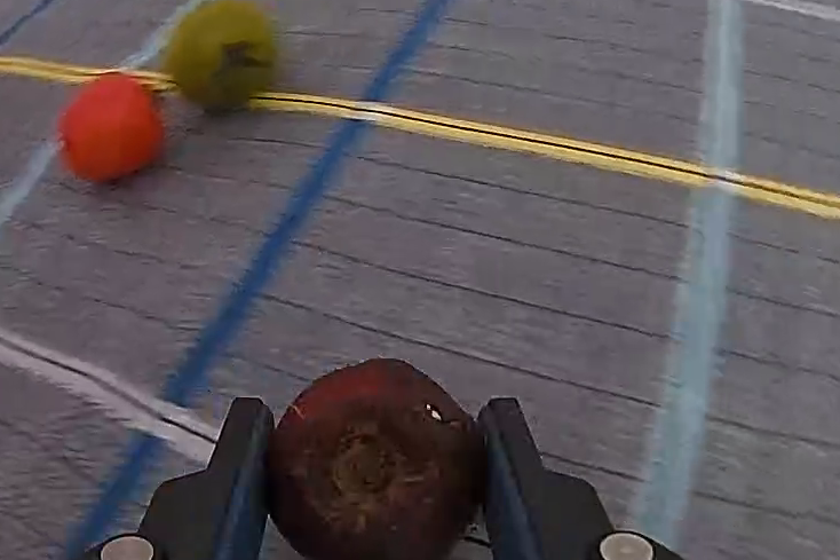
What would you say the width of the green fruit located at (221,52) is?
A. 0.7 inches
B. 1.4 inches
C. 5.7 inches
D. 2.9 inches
B.
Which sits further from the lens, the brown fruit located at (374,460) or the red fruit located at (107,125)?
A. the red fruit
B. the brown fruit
A.
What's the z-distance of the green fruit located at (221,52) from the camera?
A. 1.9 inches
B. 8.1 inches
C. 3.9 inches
B.
